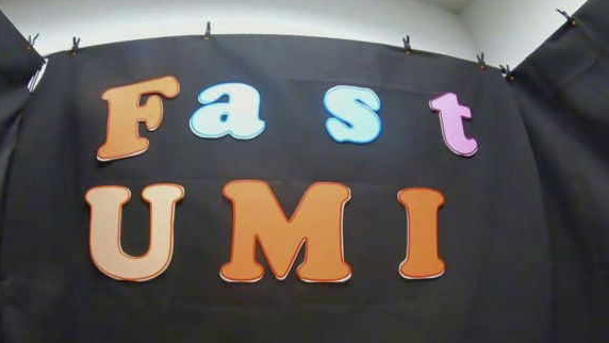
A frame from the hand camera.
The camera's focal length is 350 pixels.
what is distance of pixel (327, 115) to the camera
108.0cm
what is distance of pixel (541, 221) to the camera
107.6cm
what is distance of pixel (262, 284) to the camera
80.8cm
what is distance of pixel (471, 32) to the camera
273.2cm
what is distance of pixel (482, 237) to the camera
101.6cm
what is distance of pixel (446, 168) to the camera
109.8cm
